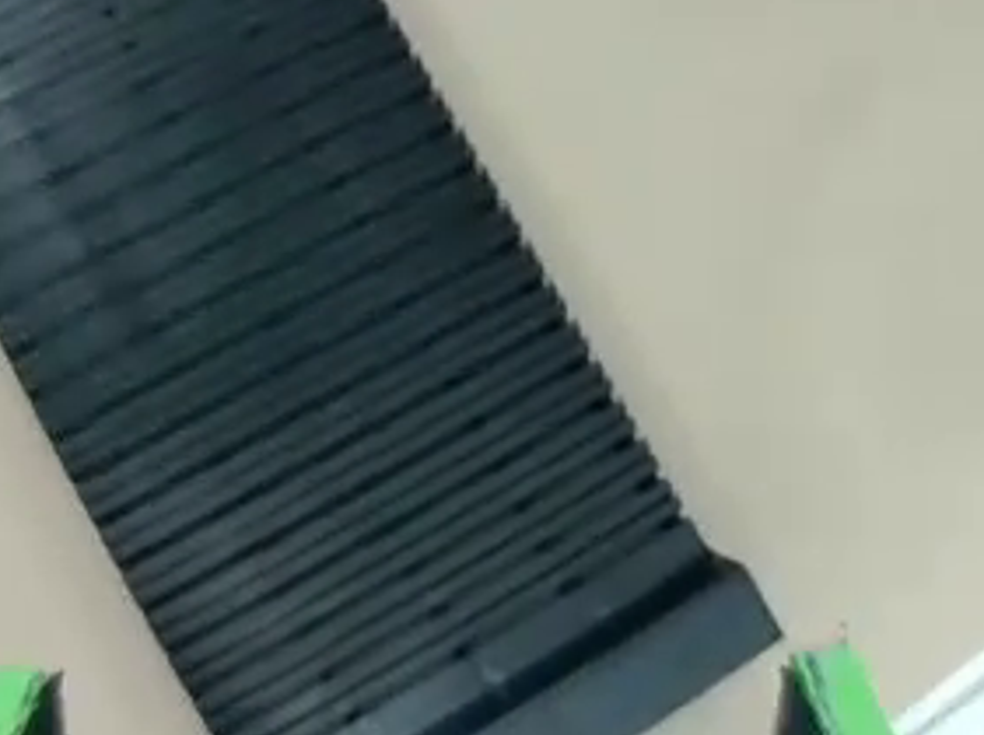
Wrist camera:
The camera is 440 millimetres above the table.
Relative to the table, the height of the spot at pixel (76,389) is 21 millimetres.
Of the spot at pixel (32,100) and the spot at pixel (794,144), the spot at pixel (794,144) is lower.
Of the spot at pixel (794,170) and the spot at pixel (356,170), the spot at pixel (794,170) is lower.
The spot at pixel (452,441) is 23 millimetres above the table.
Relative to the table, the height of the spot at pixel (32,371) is 20 millimetres.
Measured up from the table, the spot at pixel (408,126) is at 22 millimetres.
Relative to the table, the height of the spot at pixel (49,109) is 21 millimetres.
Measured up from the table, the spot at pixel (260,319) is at 22 millimetres.
